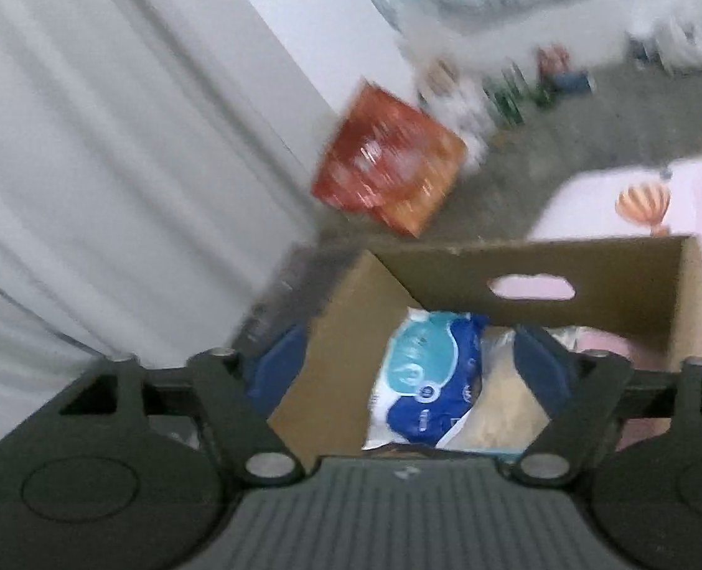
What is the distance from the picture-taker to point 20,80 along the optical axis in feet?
3.242

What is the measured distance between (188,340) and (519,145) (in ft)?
4.229

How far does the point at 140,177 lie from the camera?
4.106 ft

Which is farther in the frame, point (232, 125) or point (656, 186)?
point (232, 125)

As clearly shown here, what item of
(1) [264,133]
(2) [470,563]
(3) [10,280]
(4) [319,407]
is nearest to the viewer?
(2) [470,563]

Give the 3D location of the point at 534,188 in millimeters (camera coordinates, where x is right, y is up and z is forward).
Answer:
(563, 292, 1347)

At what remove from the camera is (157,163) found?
129.5 cm

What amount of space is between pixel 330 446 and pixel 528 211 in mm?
1107

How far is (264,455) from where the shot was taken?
67 mm

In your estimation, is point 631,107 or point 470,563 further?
point 631,107

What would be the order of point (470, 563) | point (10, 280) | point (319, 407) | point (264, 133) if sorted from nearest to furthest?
point (470, 563) < point (319, 407) < point (10, 280) < point (264, 133)

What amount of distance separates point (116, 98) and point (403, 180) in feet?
3.083

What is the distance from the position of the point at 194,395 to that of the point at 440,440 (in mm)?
332

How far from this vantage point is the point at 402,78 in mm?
1695

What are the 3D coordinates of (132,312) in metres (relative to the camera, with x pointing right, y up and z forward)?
(-0.630, -0.092, 1.251)

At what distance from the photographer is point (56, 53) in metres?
1.054

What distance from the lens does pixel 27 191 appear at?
1030mm

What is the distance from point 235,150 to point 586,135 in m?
1.154

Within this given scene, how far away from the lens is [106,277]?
119.8 centimetres

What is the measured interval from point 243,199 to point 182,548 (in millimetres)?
1513

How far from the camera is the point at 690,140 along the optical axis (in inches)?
40.21

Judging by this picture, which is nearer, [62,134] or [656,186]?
[656,186]

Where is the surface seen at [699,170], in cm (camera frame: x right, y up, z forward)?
(40.5, 12.4, 42.7)
